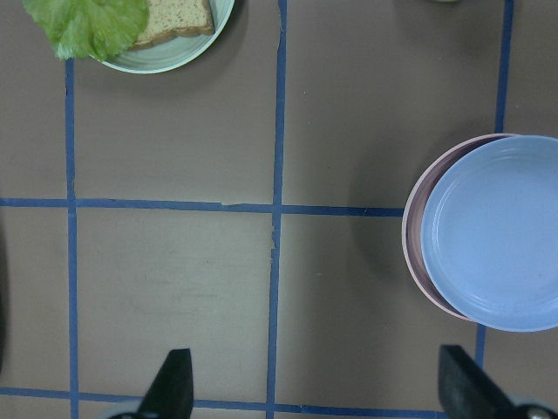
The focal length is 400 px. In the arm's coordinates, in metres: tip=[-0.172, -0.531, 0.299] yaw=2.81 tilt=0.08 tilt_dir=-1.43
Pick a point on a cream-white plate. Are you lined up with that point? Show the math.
Cream-white plate: pixel (159, 58)
Spot straight below the gripper: (304, 249)
Gap right in the picture ≈ -0.157 m
Gap up in the picture ≈ 0.216 m
Picture right, in the arm's axes = (cos(yaw), sin(yaw)) = (cos(2.81), sin(2.81)) = (-0.946, 0.326)
Picture up, in the arm's axes = (-sin(yaw), cos(yaw)) = (-0.326, -0.946)
Move = gap right × picture right + gap up × picture up = -0.157 × (-0.946, 0.326) + 0.216 × (-0.326, -0.946) = (0.078, -0.256) m
New position = tip + move = (-0.172, -0.531) + (0.078, -0.256) = (-0.094, -0.787) m
Length of the move = √(0.078² + (-0.256)²) = 0.268 m
Lined up (within 0.02 m)? 0.268 ≥ 0.02, so no
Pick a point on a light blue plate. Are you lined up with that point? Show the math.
Light blue plate: pixel (489, 233)
Spot straight below the gripper: (304, 249)
Gap right in the picture ≈ 0.205 m
Gap up in the picture ≈ 0.017 m
Picture right, in the arm's axes = (cos(yaw), sin(yaw)) = (cos(2.81), sin(2.81)) = (-0.946, 0.326)
Picture up, in the arm's axes = (-sin(yaw), cos(yaw)) = (-0.326, -0.946)
Move = gap right × picture right + gap up × picture up = 0.205 × (-0.946, 0.326) + 0.017 × (-0.326, -0.946) = (-0.199, 0.051) m
New position = tip + move = (-0.172, -0.531) + (-0.199, 0.051) = (-0.371, -0.480) m
Length of the move = √((-0.199)² + 0.051²) = 0.205 m
Lined up (within 0.02 m)? 0.205 ≥ 0.02, so no
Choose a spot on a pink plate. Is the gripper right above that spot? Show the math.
Pink plate: pixel (419, 195)
Spot straight below the gripper: (304, 249)
Gap right in the picture ≈ 0.127 m
Gap up in the picture ≈ 0.060 m
Picture right, in the arm's axes = (cos(yaw), sin(yaw)) = (cos(2.81), sin(2.81)) = (-0.946, 0.326)
Picture up, in the arm's axes = (-sin(yaw), cos(yaw)) = (-0.326, -0.946)
Move = gap right × picture right + gap up × picture up = 0.127 × (-0.946, 0.326) + 0.060 × (-0.326, -0.946) = (-0.140, -0.015) m
New position = tip + move = (-0.172, -0.531) + (-0.140, -0.015) = (-0.312, -0.546) m
Length of the move = √((-0.140)² + (-0.015)²) = 0.141 m
Lined up (within 0.02 m)? 0.141 ≥ 0.02, so no
